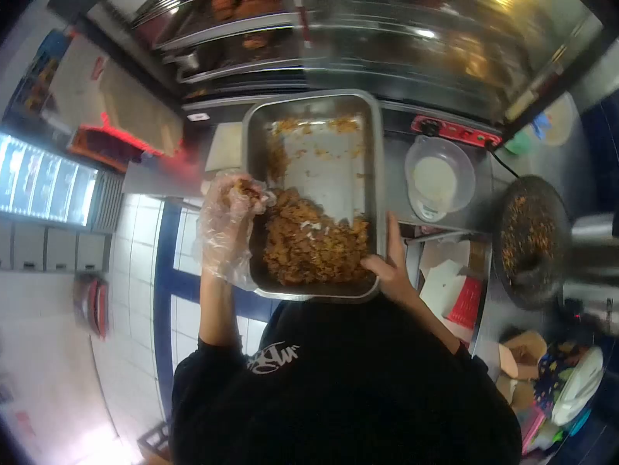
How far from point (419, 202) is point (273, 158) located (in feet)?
1.108

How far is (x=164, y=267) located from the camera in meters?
1.518

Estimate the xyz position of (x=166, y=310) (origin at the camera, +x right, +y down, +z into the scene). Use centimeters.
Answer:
(-110.1, 59.5, 151.7)

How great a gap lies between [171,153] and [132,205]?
146.4cm

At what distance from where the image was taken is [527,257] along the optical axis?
0.421m

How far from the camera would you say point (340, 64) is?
40.2cm

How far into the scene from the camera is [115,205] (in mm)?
1517

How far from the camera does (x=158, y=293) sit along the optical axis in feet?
5.045

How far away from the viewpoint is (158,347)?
151.1 centimetres

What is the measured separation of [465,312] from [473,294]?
0.071 metres

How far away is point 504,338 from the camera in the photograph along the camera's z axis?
44.0cm

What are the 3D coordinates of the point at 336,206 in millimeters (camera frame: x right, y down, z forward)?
(43, -42, 384)

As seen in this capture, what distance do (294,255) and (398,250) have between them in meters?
0.165

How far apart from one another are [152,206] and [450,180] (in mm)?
1866

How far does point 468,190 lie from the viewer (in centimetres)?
44.9

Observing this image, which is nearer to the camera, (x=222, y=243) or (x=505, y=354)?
(x=222, y=243)

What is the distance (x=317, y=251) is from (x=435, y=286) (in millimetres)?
712

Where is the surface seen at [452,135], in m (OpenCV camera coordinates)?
(0.343, -0.235, 0.467)

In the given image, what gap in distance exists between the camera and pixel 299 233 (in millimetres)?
393
